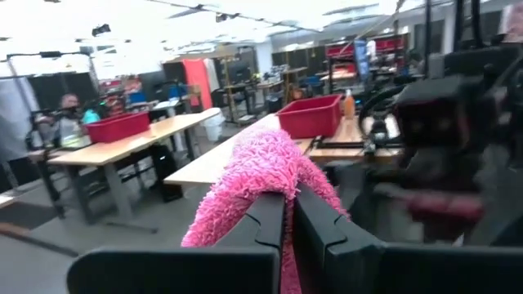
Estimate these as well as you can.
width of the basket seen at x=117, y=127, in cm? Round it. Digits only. 25
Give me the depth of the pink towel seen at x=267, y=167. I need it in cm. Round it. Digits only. 9
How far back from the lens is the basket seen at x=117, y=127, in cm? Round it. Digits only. 290
